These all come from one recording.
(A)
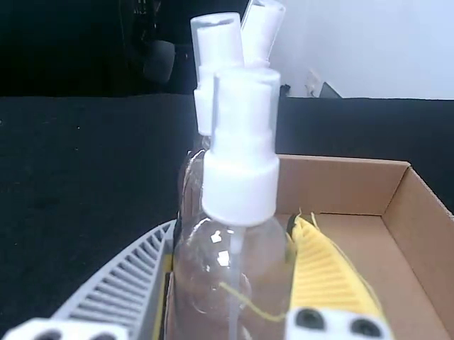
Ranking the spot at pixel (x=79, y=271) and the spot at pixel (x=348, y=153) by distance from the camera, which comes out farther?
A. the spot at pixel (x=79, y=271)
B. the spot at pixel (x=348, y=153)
B

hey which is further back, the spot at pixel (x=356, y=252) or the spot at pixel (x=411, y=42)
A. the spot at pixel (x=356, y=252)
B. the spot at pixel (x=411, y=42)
B

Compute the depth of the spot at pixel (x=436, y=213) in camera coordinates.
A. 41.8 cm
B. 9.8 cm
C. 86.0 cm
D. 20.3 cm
D

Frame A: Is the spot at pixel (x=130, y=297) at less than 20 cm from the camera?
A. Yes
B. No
A

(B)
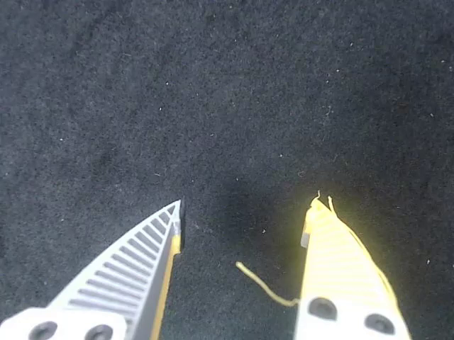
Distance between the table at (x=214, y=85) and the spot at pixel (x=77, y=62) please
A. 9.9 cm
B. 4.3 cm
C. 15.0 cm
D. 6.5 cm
D

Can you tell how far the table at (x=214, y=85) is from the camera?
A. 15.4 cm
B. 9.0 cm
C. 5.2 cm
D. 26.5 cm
A

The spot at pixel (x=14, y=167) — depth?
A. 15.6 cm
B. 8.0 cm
A

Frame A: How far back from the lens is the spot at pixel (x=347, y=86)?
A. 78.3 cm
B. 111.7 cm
B

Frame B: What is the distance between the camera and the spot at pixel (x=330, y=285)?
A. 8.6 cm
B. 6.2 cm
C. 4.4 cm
A

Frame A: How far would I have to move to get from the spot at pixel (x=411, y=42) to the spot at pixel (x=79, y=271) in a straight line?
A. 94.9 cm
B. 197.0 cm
A

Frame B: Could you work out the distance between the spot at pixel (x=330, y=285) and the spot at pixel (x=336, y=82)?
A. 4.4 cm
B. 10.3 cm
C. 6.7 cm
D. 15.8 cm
B

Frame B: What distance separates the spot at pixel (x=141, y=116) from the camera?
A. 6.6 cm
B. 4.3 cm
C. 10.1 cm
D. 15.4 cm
D

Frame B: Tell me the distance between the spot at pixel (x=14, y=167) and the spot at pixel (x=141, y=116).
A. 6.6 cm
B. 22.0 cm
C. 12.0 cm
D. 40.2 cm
A

